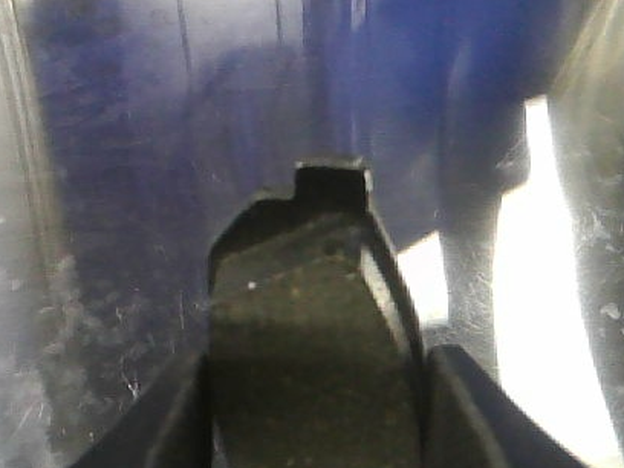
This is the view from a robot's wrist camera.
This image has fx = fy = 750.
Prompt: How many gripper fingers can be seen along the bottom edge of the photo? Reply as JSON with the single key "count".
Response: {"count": 2}

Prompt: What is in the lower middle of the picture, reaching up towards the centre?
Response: a dark object with a notched top

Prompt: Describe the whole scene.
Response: A dark, blocky object with a small raised part on top sits between two blurry black gripper fingers. Behind it is a shiny, scuffed surface with a deep blue tint across much of it. Bright white glare shows on the right side.

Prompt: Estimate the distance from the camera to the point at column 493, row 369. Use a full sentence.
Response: From the lens, the point at column 493, row 369 is about 397 mm away.

